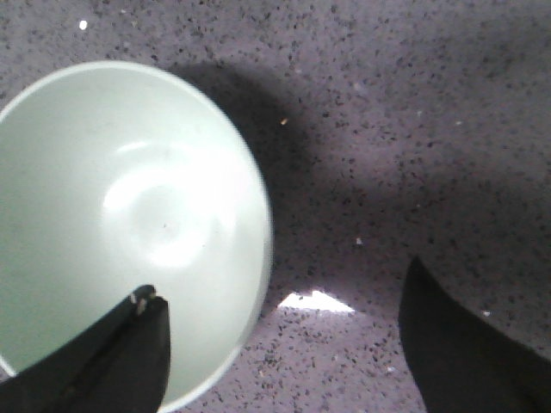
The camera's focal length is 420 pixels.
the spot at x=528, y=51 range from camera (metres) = 0.171
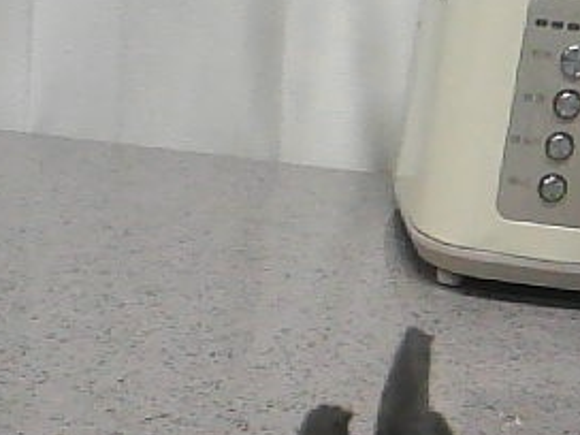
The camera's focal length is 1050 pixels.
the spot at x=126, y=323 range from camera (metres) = 0.454
